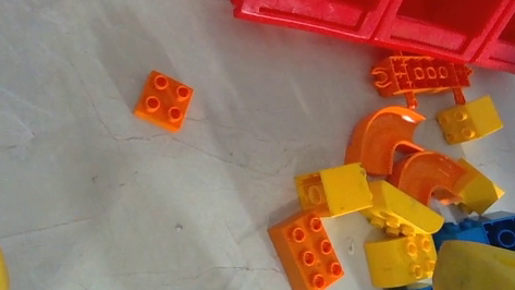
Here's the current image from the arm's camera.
**Question:** By how much should the gripper move forward to bring its tips level with the orange lego at (x=164, y=99)? Round it. Tell me briefly.
**Answer:** Still 18 cm.

**Question:** The orange lego at (x=164, y=99) — left of the gripper or not? Yes or no?
**Answer:** Yes

